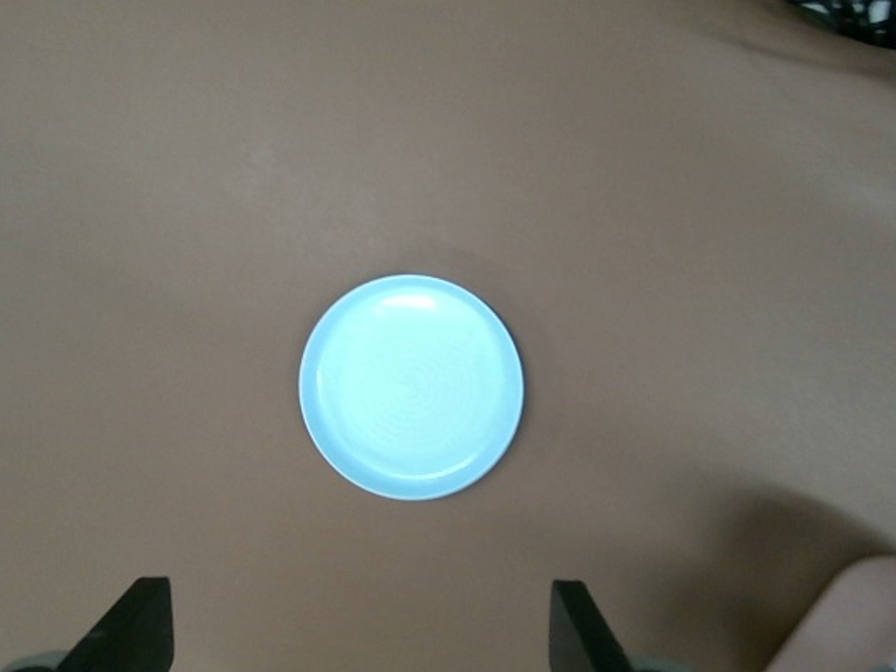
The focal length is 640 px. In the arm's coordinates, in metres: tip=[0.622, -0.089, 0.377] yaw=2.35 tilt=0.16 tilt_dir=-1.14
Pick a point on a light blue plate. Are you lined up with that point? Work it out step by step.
Light blue plate: at (413, 381)
Spot straight below the gripper: (460, 431)
Offset right in the image ≈ -0.038 m
Offset up in the image ≈ 0.042 m
Image right, in the arm's axes = (cos(yaw), sin(yaw)) = (cos(2.35), sin(2.35)) = (-0.703, 0.711)
Image up, in the arm's axes = (-sin(yaw), cos(yaw)) = (-0.711, -0.703)
Move = offset right · image right + offset up · image up = -0.038 · (-0.703, 0.711) + 0.042 · (-0.711, -0.703) = (-0.003, -0.057) m
Goal = tip + move = (0.622, -0.089) + (-0.003, -0.057) = (0.619, -0.146) m
Length of the move = √((-0.003)² + (-0.057)²) = 0.057 m
Lined up (within 0.02 m)? 0.057 ≥ 0.02, so no
